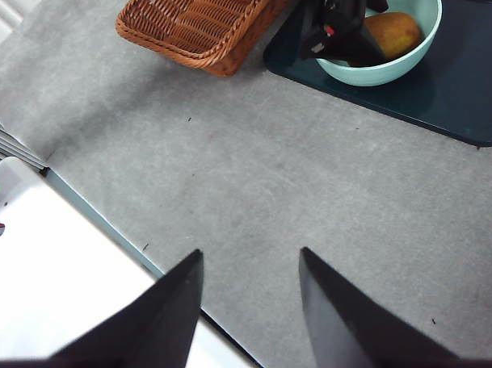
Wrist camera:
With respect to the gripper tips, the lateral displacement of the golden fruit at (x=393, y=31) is 13.0 centimeters to the right.
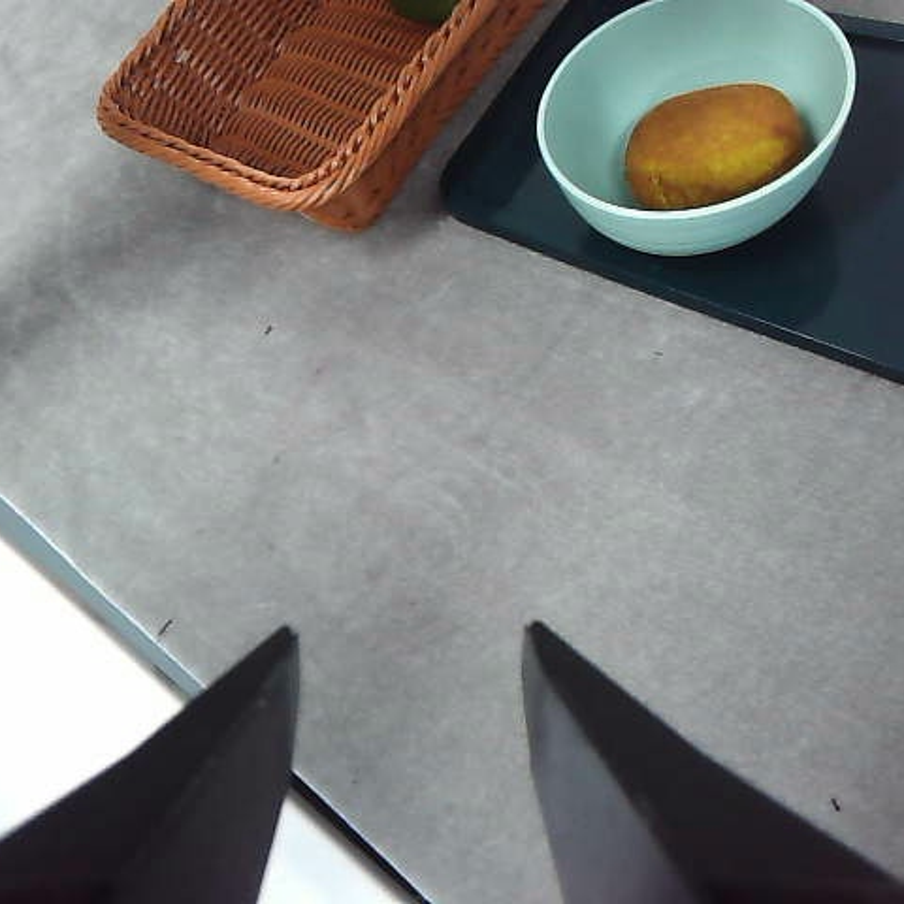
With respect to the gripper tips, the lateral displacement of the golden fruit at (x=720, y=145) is 12.4 centimeters to the right.
